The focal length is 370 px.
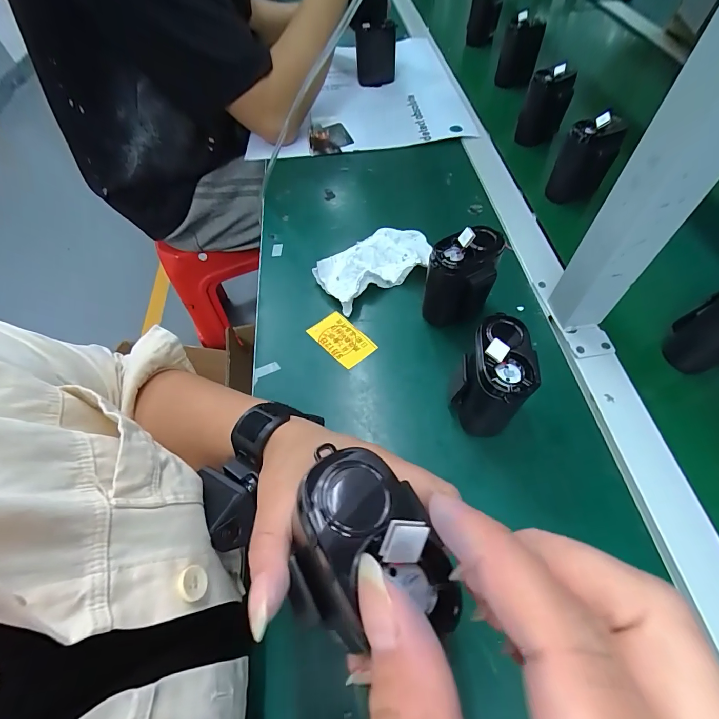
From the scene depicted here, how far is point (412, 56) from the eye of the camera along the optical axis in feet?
2.22

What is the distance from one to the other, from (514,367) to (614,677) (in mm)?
202

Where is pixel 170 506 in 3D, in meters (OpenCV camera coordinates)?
(-0.096, 0.075, 0.187)

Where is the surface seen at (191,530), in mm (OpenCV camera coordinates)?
(-87, 88, 188)

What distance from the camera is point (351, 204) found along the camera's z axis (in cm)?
49.5

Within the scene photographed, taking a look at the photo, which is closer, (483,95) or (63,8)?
(63,8)

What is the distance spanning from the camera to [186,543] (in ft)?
0.60

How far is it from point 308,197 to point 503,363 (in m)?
0.38

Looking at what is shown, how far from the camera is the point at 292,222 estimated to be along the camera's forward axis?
48.1cm

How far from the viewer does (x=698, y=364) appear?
32.5cm

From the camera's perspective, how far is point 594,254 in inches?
11.81

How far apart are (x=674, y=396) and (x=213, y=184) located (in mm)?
774

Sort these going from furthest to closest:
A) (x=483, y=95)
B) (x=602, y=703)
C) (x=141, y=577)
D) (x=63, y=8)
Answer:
(x=483, y=95) → (x=63, y=8) → (x=141, y=577) → (x=602, y=703)

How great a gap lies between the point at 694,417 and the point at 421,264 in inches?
12.25

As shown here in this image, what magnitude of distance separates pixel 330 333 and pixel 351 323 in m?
0.02

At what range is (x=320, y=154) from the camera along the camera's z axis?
0.56 m

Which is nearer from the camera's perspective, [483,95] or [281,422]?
[281,422]

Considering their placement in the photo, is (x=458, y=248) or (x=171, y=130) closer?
(x=458, y=248)

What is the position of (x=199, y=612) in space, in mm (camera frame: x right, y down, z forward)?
(-76, 120, 173)

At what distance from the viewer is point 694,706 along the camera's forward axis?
7.0 centimetres

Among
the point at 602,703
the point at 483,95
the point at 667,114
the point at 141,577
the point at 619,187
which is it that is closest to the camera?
the point at 602,703

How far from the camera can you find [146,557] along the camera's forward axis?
0.552 feet

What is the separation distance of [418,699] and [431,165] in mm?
573
